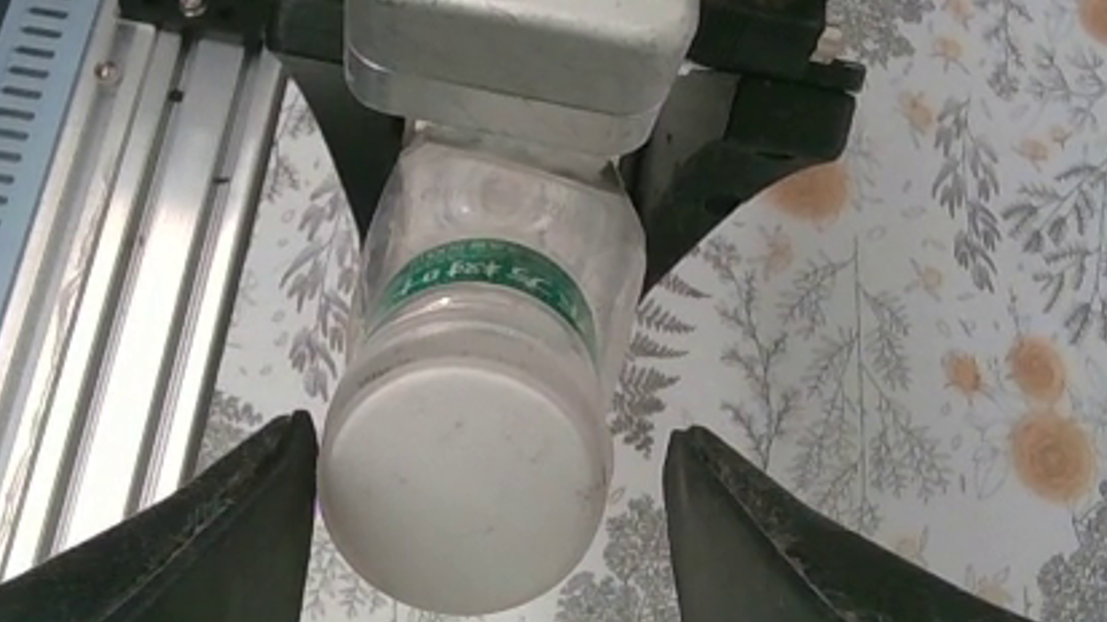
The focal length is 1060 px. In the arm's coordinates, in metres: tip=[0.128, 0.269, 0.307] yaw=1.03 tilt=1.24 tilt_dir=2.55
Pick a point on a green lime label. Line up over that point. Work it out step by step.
Green lime label: at (505, 264)
Spot straight below the gripper: (488, 447)
Offset right in the picture ≈ 0.006 m
Offset up in the picture ≈ 0.037 m
Picture right, in the arm's axes = (cos(yaw), sin(yaw)) = (cos(1.03), sin(1.03)) = (0.515, 0.857)
Picture up, in the arm's axes = (-sin(yaw), cos(yaw)) = (-0.857, 0.515)
Move = offset right × picture right + offset up × picture up = 0.006 × (0.515, 0.857) + 0.037 × (-0.857, 0.515) = (-0.029, 0.024) m
Goal = tip + move = (0.128, 0.269) + (-0.029, 0.024) = (0.099, 0.293) m
Length of the move = √((-0.029)² + 0.024²) = 0.038 m
Lined up already (within 0.02 m)? 0.038 ≥ 0.02, so no
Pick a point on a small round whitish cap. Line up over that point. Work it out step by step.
Small round whitish cap: at (462, 470)
Spot straight below the gripper: (488, 447)
Offset right in the picture ≈ -0.004 m
Offset up in the picture ≈ -0.005 m
Picture right, in the arm's axes = (cos(yaw), sin(yaw)) = (cos(1.03), sin(1.03)) = (0.515, 0.857)
Picture up, in the arm's axes = (-sin(yaw), cos(yaw)) = (-0.857, 0.515)
Move = offset right × picture right + offset up × picture up = -0.004 × (0.515, 0.857) + (-0.005) × (-0.857, 0.515) = (0.002, -0.006) m
Goal = tip + move = (0.128, 0.269) + (0.002, -0.006) = (0.130, 0.263) m
Length of the move = √(0.002² + (-0.006)²) = 0.006 m
Lined up already (within 0.02 m)? 0.006 < 0.02, so yes
